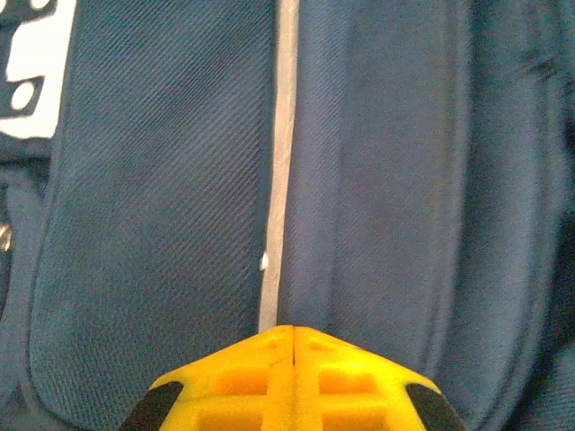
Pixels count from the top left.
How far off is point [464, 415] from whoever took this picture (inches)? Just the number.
4.2

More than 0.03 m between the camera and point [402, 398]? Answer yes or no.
yes

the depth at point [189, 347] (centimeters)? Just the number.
11.6

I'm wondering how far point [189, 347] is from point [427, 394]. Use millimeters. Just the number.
79

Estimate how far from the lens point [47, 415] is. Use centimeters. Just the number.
11.5

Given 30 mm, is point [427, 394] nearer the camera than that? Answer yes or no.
no

